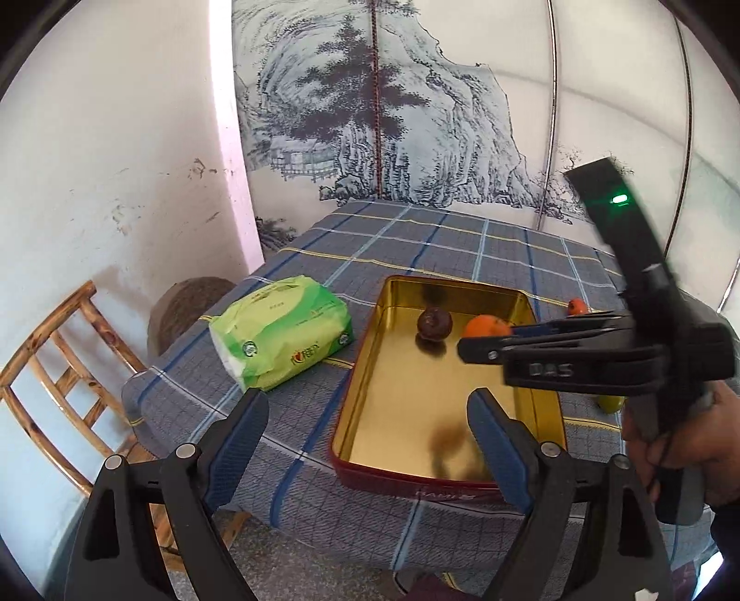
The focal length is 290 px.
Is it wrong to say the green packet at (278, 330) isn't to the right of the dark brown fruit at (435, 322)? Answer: no
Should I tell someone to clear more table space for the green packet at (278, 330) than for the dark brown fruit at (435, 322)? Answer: yes
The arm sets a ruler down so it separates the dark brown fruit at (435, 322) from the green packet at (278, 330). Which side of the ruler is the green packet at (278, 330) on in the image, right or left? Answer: left
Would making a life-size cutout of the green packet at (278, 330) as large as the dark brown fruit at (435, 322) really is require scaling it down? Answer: yes
